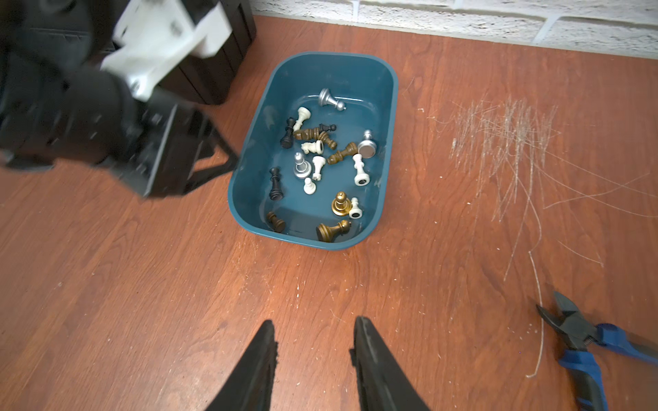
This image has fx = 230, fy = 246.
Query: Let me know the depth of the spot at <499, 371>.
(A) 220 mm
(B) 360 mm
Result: (A)
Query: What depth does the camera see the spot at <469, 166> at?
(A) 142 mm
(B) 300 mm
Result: (B)
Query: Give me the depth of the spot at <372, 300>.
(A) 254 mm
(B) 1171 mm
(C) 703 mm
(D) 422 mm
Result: (A)
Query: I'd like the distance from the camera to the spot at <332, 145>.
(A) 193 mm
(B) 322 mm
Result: (B)
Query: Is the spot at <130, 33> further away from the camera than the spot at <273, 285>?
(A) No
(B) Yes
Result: (A)
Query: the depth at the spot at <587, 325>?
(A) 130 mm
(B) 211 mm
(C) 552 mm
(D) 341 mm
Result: (B)
